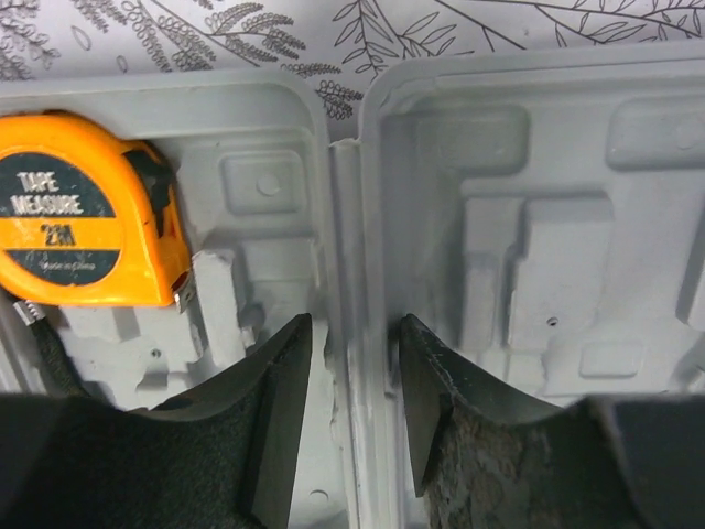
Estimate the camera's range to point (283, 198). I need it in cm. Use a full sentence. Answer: Point (283, 198) lies at roughly 13.4 cm from the camera.
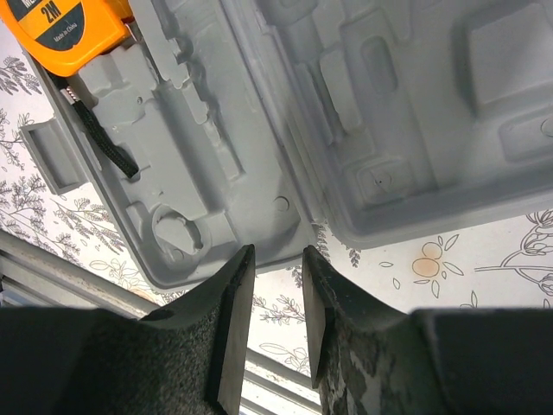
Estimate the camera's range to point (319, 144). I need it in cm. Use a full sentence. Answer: Point (319, 144) lies at roughly 16.0 cm from the camera.
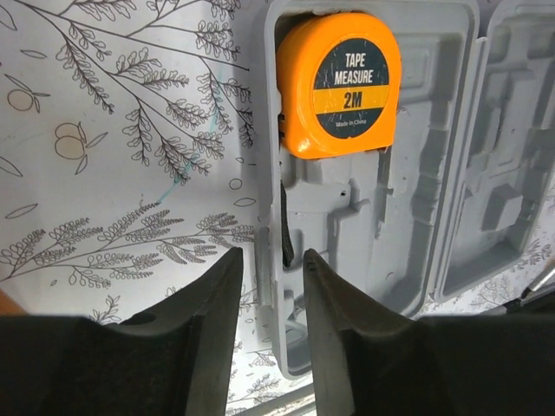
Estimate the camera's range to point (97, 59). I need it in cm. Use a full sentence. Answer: Point (97, 59) lies at roughly 11.7 cm from the camera.
